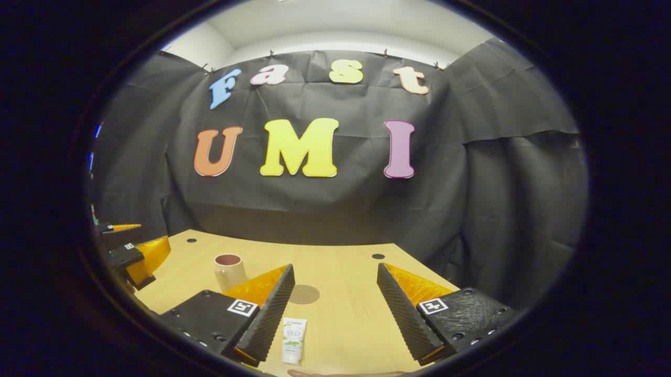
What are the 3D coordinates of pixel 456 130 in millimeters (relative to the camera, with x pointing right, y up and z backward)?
(683, 406, -710)

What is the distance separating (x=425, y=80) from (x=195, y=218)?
1687 mm

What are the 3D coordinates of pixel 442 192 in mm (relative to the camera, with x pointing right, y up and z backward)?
(536, 1, -734)

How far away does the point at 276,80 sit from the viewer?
0.734 metres

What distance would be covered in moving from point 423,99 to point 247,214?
3.793ft

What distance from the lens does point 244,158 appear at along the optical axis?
0.714 metres

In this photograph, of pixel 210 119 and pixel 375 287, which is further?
pixel 210 119

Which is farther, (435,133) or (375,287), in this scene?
(435,133)

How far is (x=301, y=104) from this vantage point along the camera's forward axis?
29.08 inches

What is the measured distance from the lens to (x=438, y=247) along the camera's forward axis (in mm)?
746

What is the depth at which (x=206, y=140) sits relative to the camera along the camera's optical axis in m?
0.695

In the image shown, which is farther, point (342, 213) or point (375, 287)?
point (342, 213)

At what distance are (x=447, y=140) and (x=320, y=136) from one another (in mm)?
680

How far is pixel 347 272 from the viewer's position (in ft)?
1.692

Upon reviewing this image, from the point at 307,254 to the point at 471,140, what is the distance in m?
1.052

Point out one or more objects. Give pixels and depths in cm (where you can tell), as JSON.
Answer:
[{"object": "white toothpaste tube", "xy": [293, 341]}, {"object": "round brown coaster", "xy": [303, 294], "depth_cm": 37.6}]

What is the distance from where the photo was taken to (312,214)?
2.413 ft

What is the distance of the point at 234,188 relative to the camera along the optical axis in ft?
2.290
